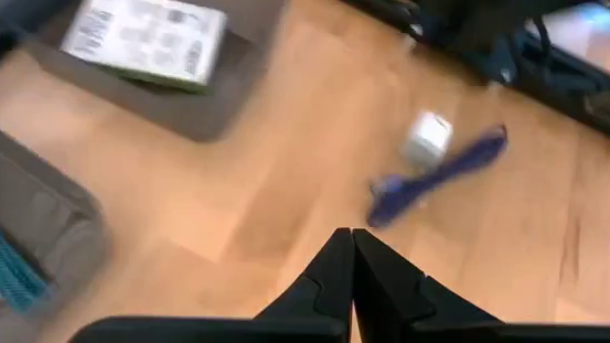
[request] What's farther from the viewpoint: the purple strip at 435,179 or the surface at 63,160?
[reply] The purple strip at 435,179 is farther.
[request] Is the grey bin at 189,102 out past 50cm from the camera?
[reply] Nope
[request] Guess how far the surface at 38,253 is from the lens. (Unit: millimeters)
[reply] Roughly 242mm.
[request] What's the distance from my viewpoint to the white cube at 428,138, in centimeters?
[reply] 31.7cm, roughly.
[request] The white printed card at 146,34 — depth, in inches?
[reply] Its depth is about 12.1in.
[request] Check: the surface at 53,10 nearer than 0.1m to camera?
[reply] Nope
